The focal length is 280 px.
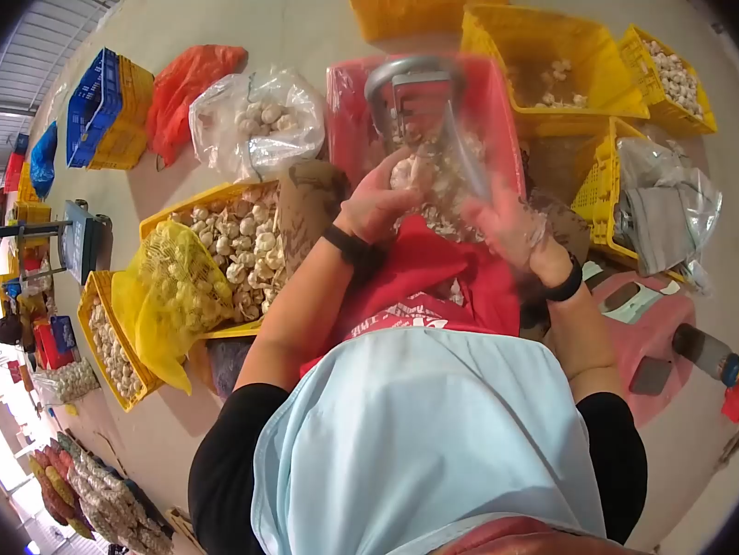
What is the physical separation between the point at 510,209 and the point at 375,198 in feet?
0.53

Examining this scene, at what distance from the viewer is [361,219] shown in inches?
13.68

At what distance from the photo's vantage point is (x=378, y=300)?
414mm

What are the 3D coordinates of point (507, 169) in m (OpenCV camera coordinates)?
(0.302, -0.235, 0.536)

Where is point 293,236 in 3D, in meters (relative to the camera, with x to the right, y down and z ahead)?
(-0.111, -0.059, 0.404)

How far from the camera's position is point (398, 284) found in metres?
0.42

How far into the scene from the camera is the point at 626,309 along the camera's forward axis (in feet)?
1.50

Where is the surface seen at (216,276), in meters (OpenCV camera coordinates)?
(-0.374, -0.002, 0.625)

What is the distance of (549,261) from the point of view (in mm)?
271

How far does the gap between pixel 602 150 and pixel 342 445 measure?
86.2 centimetres

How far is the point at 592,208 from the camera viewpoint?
1.957 ft

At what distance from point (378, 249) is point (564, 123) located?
26.17 inches

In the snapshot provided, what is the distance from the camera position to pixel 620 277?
1.827ft

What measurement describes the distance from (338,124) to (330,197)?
0.829 feet

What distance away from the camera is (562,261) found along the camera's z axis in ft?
0.90

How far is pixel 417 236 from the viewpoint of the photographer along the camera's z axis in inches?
19.03

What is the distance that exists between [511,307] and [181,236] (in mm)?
729
